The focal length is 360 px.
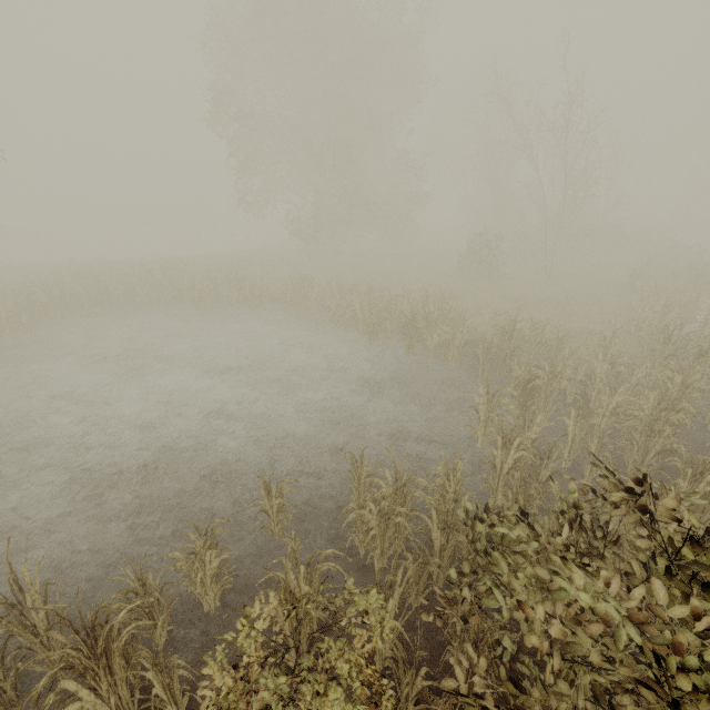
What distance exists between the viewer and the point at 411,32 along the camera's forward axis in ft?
79.9

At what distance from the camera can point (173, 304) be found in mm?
19047

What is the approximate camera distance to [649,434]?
6969 millimetres

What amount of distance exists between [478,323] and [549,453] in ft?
32.2

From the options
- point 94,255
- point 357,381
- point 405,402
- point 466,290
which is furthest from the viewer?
point 94,255

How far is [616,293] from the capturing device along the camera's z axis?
19.5 metres

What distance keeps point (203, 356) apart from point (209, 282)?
7718 millimetres

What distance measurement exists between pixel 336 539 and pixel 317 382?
19.0 ft

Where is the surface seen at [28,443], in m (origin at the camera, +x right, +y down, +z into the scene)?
(-8.05, 2.17, 8.75)

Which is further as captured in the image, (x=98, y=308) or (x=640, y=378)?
(x=98, y=308)

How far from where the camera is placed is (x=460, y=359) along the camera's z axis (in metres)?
12.0

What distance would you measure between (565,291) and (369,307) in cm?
1294

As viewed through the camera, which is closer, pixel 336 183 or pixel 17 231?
pixel 336 183

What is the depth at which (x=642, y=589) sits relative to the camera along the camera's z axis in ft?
7.54

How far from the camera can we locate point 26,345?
46.4ft

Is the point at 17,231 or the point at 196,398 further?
the point at 17,231

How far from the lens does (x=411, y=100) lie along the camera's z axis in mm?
27672

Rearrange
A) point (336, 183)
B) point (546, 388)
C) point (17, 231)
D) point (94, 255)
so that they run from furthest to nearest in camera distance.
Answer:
point (17, 231) → point (94, 255) → point (336, 183) → point (546, 388)

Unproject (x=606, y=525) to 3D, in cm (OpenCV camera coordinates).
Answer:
(283, 192, 400)

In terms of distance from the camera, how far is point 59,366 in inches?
493

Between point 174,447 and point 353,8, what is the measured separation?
2775 centimetres

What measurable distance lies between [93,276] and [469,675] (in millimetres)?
22430
